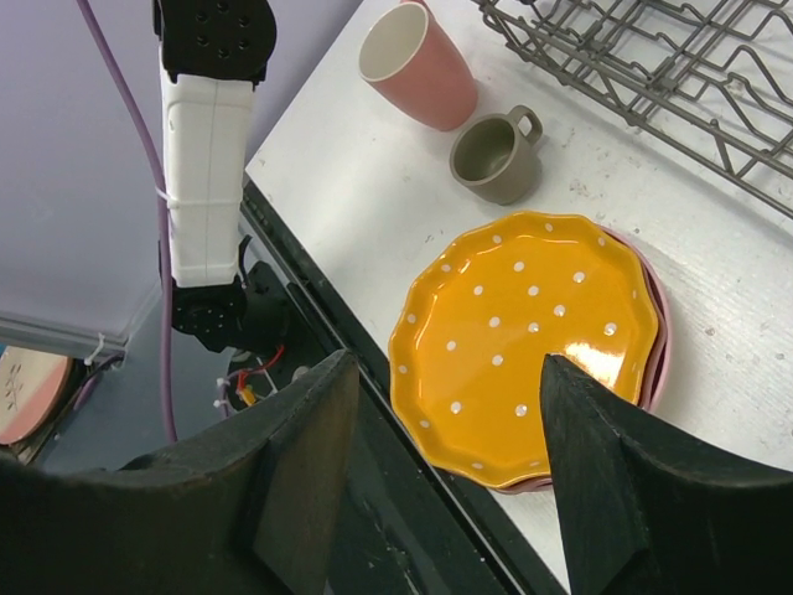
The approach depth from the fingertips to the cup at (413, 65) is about 36.2 cm.
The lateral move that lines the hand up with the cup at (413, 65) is 3.5 cm left.
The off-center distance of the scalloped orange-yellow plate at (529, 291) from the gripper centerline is 5.5 cm right.
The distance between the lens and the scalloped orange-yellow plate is 39.0 cm.
